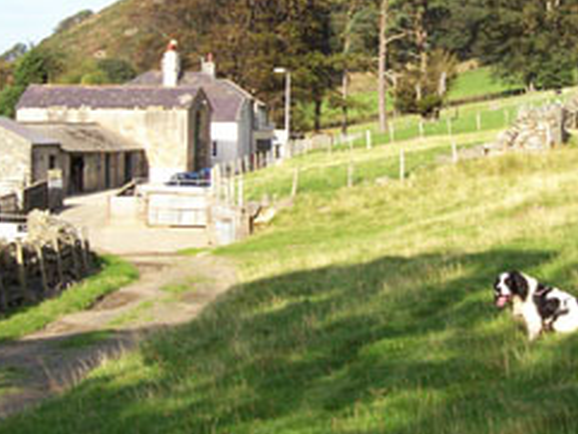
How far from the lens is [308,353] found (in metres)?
12.2

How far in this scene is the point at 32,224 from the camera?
35.5m

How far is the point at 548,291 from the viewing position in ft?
33.6

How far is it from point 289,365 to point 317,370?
0.62m

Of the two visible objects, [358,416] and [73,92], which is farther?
[73,92]

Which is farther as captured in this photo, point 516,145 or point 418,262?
point 516,145

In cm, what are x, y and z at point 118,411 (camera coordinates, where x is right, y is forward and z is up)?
(-195, 1155, -223)

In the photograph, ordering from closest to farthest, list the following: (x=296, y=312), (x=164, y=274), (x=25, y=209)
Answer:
(x=296, y=312) → (x=164, y=274) → (x=25, y=209)

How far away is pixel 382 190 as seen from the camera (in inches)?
1521

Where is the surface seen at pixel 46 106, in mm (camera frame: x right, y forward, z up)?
(-17070, 67587, 8003)

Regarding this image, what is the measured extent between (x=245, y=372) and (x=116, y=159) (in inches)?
2227

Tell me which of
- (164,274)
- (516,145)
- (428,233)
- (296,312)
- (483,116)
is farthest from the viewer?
(483,116)

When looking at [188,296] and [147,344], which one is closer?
[147,344]

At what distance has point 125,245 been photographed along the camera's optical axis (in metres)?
40.2

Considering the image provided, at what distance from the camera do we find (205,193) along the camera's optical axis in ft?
159

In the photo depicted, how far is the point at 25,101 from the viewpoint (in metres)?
68.2

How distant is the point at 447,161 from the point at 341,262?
18.9 m

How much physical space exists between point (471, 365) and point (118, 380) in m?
5.84

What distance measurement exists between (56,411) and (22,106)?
58.7 meters

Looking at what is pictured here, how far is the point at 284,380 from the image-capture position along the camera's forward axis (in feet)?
36.6

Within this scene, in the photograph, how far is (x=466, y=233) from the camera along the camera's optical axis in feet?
72.8

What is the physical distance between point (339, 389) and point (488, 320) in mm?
2498

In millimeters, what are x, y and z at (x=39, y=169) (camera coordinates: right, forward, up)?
(-14457, 56236, 2978)
